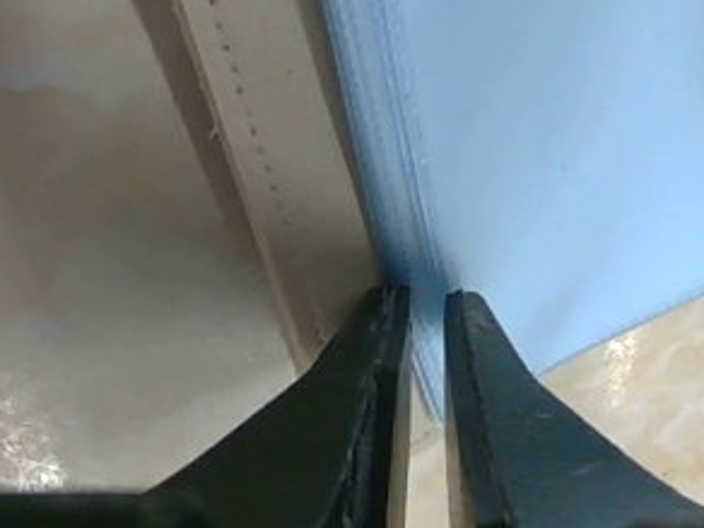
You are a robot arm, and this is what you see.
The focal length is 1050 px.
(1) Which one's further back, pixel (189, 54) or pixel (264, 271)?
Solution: pixel (264, 271)
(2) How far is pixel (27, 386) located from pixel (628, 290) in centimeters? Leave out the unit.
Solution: 9.1
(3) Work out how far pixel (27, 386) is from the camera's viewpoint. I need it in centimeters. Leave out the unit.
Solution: 13.2
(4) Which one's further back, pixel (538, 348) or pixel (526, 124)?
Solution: pixel (538, 348)
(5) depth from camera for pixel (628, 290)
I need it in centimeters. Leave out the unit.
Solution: 16.6
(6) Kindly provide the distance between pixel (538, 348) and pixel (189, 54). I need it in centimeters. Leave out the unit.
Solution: 7.5
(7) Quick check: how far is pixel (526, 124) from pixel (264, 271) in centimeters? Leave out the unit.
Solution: 4.0
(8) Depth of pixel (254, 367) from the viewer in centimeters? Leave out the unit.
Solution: 14.8
